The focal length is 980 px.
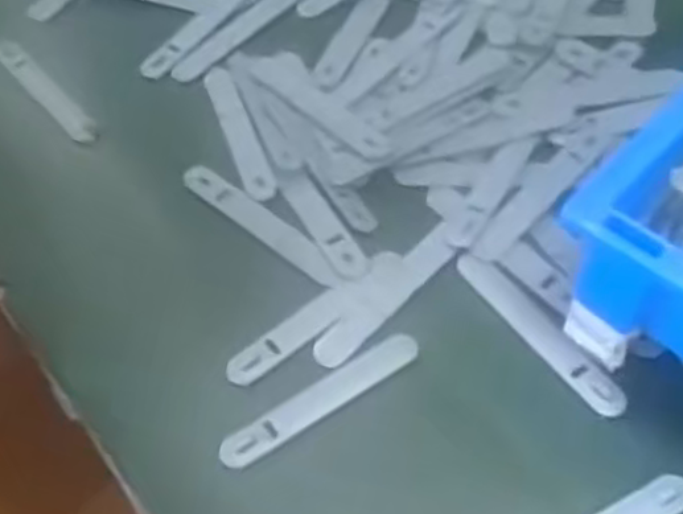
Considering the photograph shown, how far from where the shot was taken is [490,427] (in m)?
0.41

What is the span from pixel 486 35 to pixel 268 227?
0.16 m

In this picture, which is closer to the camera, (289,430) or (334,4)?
(289,430)

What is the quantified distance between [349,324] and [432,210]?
6.9cm

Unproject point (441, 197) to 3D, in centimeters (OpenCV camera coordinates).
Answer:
(4.7, -2.8, 45.9)

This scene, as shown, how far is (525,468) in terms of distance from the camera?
400 mm

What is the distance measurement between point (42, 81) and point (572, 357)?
29.9cm

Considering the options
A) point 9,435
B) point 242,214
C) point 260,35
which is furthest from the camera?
point 9,435

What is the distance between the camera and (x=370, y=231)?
17.70 inches

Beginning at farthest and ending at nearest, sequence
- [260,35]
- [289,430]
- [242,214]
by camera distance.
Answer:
1. [260,35]
2. [242,214]
3. [289,430]

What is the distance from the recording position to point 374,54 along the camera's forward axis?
50.8 cm

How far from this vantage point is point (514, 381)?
1.344 feet

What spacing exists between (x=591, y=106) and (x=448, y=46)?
0.08 metres

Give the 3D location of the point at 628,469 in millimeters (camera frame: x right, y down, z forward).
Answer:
(113, 84, 396)

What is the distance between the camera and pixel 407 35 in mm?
513

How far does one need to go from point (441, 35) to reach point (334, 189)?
11.2cm

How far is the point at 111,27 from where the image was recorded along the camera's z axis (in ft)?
1.74

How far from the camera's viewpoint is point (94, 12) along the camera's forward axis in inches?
21.16

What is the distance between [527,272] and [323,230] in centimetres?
9.3

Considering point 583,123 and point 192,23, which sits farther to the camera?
point 192,23

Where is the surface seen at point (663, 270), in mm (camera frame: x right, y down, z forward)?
(111, 4, 344)

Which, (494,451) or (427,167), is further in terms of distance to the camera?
(427,167)

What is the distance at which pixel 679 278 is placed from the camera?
0.34 m
